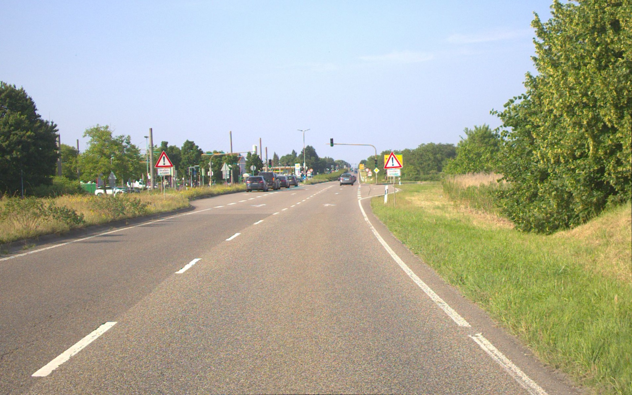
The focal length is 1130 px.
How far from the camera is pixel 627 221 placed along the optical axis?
840 inches

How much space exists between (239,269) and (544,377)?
31.3ft

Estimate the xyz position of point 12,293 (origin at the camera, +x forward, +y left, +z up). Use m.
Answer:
(14.19, 3.80, -1.25)

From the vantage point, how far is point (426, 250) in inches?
834

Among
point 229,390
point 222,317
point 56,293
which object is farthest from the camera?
point 56,293

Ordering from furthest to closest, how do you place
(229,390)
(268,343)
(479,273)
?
(479,273)
(268,343)
(229,390)

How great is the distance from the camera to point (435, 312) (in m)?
12.4

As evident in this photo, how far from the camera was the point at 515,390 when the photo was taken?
8094 mm

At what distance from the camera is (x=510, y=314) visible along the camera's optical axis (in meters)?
11.6

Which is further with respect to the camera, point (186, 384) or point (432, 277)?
point (432, 277)

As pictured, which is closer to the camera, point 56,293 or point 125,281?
point 56,293

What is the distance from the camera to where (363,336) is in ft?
35.1

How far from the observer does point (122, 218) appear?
34.2 meters

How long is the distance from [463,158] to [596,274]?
55.2 metres

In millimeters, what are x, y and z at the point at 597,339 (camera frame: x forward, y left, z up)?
(8825, -2220, -1133)

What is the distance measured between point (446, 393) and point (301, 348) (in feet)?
6.92

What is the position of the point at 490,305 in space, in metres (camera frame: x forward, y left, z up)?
(12.78, -2.00, -1.26)

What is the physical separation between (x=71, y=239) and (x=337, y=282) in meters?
11.5

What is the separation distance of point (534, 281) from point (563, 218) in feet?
42.2

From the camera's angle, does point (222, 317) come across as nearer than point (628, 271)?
Yes

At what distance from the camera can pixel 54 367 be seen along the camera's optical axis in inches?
344

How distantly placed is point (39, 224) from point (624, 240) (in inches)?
500

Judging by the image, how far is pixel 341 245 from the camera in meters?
23.8
